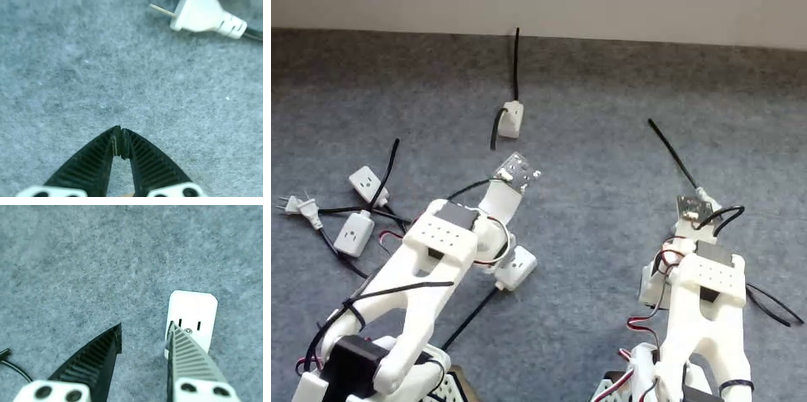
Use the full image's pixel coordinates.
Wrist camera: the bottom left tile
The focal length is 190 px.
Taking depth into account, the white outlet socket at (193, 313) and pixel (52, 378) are one hundred millimetres apart.
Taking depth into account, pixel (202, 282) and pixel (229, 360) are sixty-seven millimetres apart.
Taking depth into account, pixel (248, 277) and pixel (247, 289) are nine millimetres apart.
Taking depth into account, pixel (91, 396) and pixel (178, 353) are forty-eight millimetres apart.
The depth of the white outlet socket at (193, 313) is one hundred thirty-five millimetres.
